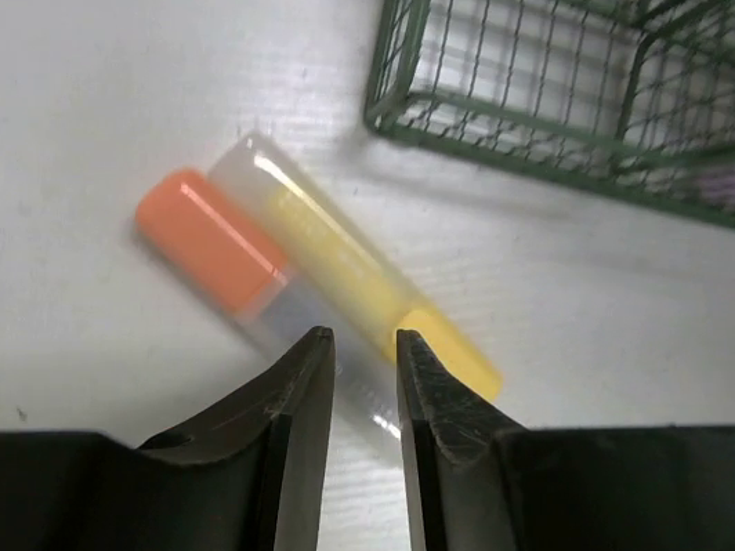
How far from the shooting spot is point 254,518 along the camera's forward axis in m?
0.069

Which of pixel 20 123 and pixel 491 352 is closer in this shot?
pixel 20 123

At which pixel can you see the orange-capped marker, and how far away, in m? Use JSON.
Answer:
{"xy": [207, 245], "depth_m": 0.155}

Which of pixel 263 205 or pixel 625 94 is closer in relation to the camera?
pixel 263 205

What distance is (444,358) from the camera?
17.4cm

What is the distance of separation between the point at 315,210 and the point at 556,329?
10.0 cm

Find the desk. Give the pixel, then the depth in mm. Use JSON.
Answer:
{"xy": [91, 91], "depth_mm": 163}

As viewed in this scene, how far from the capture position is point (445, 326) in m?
0.176

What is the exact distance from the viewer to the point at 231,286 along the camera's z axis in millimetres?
157

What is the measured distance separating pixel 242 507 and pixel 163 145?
133mm

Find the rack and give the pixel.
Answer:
(492, 127)

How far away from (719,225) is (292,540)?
0.208 metres

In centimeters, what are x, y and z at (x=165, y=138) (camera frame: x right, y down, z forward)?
(-6.2, -4.2, 16.8)

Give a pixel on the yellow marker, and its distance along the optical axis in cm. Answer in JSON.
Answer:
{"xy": [352, 279], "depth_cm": 17.0}

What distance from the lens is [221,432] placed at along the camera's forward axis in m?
0.078

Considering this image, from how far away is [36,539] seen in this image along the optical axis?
33 mm

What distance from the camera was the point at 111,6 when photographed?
0.536ft

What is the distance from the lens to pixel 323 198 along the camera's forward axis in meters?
0.170

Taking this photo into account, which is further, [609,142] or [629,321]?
[629,321]

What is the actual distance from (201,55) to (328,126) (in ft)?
0.145

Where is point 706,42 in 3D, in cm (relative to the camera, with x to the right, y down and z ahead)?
(13.3, -9.2, 20.7)
